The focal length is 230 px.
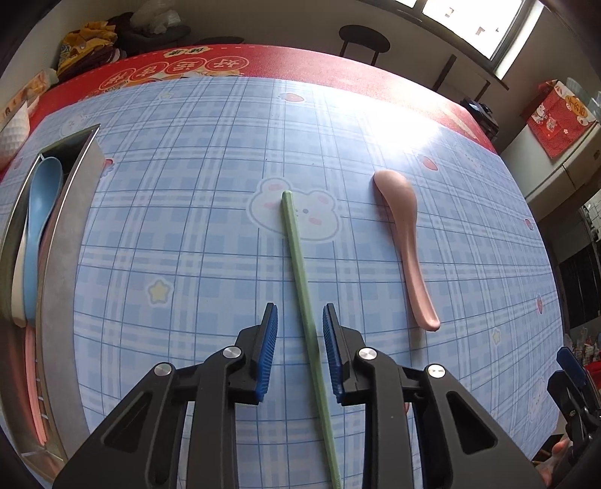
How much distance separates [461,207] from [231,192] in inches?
9.45

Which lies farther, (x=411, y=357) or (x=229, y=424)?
(x=411, y=357)

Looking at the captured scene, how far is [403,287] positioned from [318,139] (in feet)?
0.506

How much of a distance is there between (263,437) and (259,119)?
0.261 meters

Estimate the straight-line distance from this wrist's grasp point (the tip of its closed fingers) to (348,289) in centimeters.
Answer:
3.7

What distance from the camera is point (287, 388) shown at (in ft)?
0.370

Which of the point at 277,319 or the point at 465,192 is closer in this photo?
the point at 277,319

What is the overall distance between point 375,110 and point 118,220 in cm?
31.9

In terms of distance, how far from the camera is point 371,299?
0.477 ft

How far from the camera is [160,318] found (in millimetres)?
115

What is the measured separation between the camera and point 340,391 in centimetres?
6.6

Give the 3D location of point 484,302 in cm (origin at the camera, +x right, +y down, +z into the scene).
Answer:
(17.8, 5.0, 16.4)

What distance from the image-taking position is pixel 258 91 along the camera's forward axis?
0.758ft

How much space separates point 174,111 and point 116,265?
0.591 feet

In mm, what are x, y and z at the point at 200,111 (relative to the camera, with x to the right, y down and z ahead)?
(-104, -146, 198)

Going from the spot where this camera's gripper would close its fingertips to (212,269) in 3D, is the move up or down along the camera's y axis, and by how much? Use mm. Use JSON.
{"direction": "up", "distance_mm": 23}

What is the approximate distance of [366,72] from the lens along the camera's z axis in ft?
1.120

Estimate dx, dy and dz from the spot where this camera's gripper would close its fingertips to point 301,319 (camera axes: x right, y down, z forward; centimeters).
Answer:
(0.2, 0.6, 0.1)

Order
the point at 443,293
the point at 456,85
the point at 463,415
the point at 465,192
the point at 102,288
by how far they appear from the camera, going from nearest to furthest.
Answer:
the point at 463,415
the point at 102,288
the point at 443,293
the point at 465,192
the point at 456,85

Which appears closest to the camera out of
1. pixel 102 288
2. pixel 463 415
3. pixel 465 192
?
pixel 463 415

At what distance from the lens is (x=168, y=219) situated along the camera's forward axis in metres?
0.142

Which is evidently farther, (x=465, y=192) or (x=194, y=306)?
(x=465, y=192)

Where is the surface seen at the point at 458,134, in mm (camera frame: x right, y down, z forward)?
(292, -211, 311)

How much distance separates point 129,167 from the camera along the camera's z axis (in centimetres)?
15.4

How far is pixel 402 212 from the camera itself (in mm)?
167

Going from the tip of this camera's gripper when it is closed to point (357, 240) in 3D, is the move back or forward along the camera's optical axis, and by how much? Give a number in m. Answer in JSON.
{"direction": "forward", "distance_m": 0.032}

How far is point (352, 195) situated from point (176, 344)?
0.165 meters
